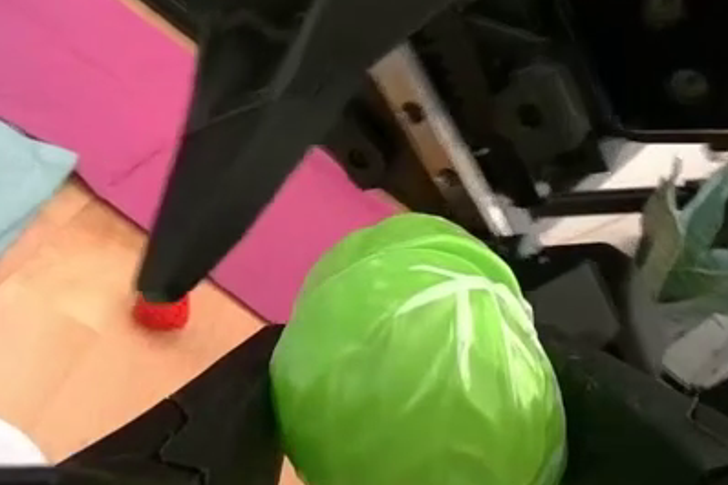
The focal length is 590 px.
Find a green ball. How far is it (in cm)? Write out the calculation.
Pixel: (416, 394)
Opposite edges: (283, 440), (539, 345)
Size in pixels = sqrt((539 - 283)^2 + (440 - 345)^2) = 273 px
True size: about 3.7 cm
Depth = focal length * true size / size in pixels = 590 * 3.7 / 273 = 8.0 cm
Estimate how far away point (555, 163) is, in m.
0.152
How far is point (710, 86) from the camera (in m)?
0.125
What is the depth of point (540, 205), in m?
0.160
